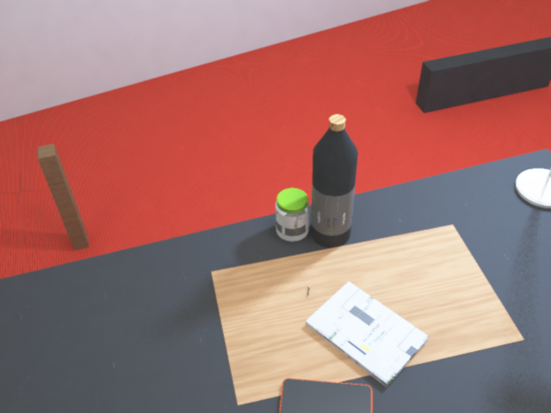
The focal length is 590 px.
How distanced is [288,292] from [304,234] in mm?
152

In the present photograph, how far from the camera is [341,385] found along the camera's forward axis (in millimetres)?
1042

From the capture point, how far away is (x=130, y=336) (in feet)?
3.721

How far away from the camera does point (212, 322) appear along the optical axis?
1.153m

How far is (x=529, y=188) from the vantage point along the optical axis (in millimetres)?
1375

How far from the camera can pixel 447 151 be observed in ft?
9.311

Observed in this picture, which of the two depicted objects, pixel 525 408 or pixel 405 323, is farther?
pixel 405 323

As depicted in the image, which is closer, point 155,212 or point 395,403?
point 395,403

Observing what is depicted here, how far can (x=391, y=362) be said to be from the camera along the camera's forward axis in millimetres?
1065

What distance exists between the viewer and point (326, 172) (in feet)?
3.722

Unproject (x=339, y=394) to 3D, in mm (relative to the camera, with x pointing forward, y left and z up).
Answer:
(1029, -112, -328)

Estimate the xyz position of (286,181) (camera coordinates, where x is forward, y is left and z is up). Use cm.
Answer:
(271.3, -4.9, 11.7)

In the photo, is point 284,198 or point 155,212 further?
point 155,212

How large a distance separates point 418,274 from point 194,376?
1.639 feet

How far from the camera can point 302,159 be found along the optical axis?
281.9 cm

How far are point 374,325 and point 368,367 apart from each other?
9.2cm

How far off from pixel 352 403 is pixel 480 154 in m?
2.071
